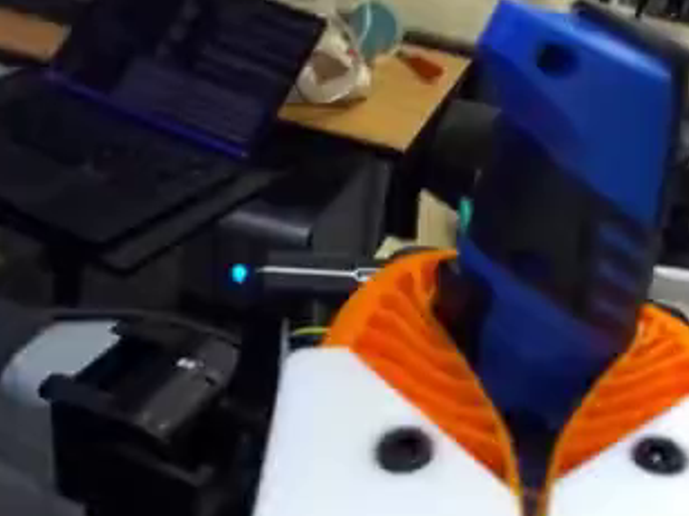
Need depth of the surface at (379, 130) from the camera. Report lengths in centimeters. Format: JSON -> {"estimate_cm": 145.3}
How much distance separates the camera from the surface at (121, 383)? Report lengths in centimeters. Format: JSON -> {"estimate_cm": 39.1}
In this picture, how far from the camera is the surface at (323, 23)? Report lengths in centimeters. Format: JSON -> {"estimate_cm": 102.7}
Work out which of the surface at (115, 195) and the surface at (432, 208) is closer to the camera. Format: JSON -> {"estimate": "surface at (115, 195)"}
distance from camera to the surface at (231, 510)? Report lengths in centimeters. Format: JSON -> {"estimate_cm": 37.7}
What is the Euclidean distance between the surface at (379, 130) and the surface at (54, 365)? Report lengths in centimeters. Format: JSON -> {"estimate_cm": 110.8}
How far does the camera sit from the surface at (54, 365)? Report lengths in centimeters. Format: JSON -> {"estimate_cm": 39.6}
